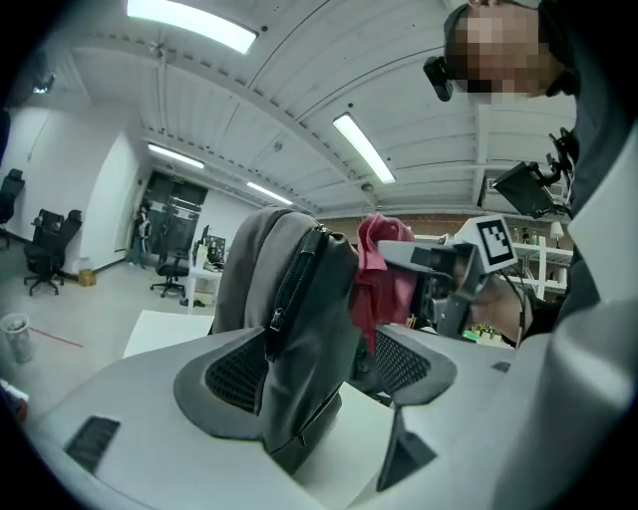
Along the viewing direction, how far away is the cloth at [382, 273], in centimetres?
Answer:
Approx. 14.7 cm
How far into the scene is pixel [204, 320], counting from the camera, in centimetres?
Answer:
Approx. 55.3 cm
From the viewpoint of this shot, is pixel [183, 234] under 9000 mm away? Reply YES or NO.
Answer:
YES
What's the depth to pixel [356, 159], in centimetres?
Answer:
Approx. 222.4 cm
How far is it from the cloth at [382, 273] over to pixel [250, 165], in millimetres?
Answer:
Approx. 3845 mm
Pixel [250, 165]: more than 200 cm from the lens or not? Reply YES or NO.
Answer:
YES
